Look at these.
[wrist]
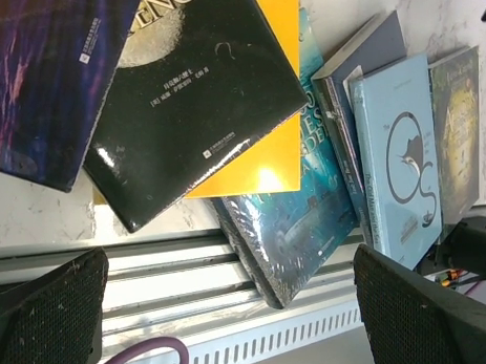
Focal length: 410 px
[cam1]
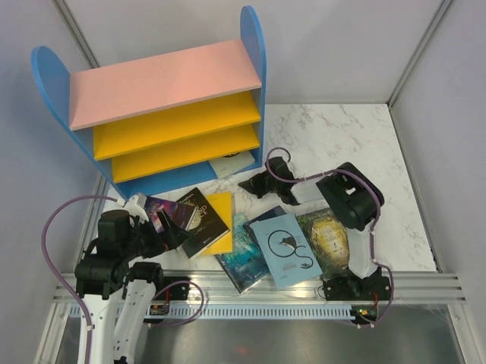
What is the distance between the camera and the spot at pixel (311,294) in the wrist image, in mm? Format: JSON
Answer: {"value_mm": 436}
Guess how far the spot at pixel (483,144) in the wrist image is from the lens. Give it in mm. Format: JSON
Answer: {"value_mm": 618}
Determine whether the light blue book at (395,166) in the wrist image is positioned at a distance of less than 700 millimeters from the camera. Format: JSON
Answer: {"value": true}
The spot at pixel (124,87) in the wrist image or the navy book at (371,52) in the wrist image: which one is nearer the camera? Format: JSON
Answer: {"value": "spot at pixel (124,87) in the wrist image"}
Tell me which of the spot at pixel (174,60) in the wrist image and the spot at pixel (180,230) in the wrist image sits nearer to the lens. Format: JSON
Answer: {"value": "spot at pixel (174,60) in the wrist image"}
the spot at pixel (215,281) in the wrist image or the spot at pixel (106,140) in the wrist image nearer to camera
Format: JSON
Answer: {"value": "spot at pixel (106,140) in the wrist image"}
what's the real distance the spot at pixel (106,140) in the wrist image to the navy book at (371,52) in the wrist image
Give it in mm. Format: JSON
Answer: {"value_mm": 262}
